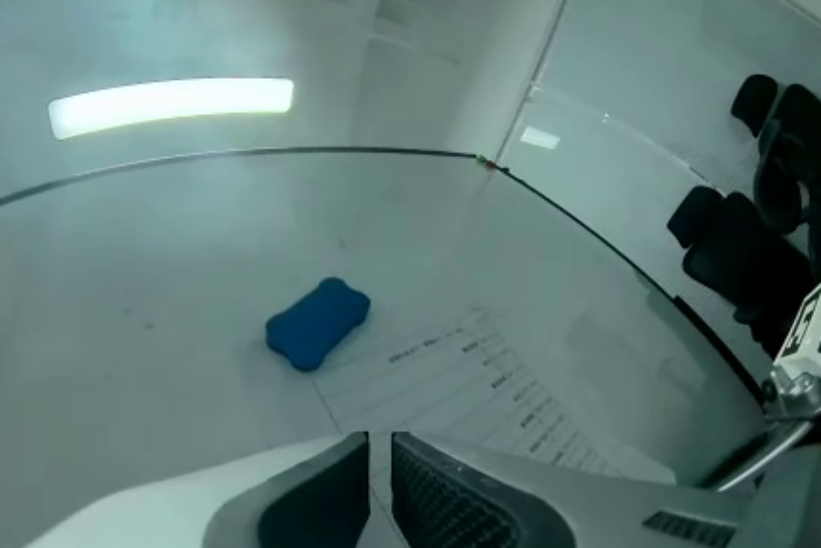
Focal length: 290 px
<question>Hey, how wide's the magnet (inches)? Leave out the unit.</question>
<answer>1.6</answer>
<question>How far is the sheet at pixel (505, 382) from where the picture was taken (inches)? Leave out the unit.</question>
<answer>8.0</answer>
